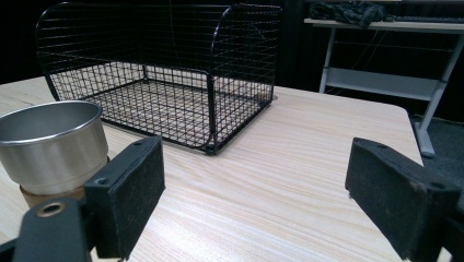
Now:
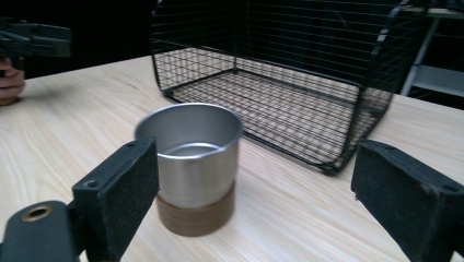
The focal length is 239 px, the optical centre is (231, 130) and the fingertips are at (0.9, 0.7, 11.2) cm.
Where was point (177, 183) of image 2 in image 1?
[39, 167]
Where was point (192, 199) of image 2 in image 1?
[58, 181]
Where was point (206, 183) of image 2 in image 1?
[70, 161]
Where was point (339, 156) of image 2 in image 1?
[210, 136]
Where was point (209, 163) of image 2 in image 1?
[68, 141]
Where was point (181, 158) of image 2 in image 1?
[35, 141]
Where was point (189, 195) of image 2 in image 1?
[55, 178]
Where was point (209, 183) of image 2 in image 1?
[74, 161]
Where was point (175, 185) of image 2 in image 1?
[37, 169]
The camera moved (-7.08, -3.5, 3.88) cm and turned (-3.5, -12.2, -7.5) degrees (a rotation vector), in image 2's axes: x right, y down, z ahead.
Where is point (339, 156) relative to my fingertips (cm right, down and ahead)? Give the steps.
Match in image 1: (210, 136)
Lens distortion: small
With the camera's turn undone = (210, 136) rotated by (3.5, 12.2, 7.5) degrees = (261, 122)
Shift in x = 261 - 339 = -78 px
Pixels from centre = 261 - 231 = 30 px
Depth = (focal length * move right - pixels from centre * move ahead) / shift = (239 * (-7.08) - 30 * 3.88) / (-78) = (-1692.12 - 116.4) / (-78) = -1808.52 / (-78) = 23.2 cm
Right of the camera = (x - centre x) * depth / focal length = (339 - 231) * 23.2 / 239 = 10.5 cm
Down from the camera = (y - centre y) * depth / focal length = (156 - 130) * 23.2 / 239 = 2.5 cm
From the fingertips = (right, down, depth) - fingertips = (10.5, 2.5, 23.2) - (0.9, 0.7, 11.2) = (9.6, 1.8, 12.0) cm
Between the fingers? no
